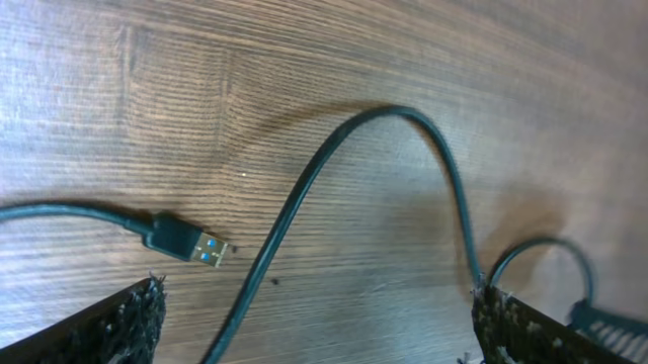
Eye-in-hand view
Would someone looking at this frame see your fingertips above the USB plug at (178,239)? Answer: No.
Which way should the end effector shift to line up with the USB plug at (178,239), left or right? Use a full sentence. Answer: To grasp the USB plug at (178,239), the jaws have to slide left.
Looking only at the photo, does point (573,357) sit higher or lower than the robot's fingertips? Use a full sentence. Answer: In the photo, point (573,357) appears lower than the robot's fingertips.
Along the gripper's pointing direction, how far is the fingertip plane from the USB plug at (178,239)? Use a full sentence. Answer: Along the tool axis, the USB plug at (178,239) sits beyond the tool tip by 4.4 centimeters.
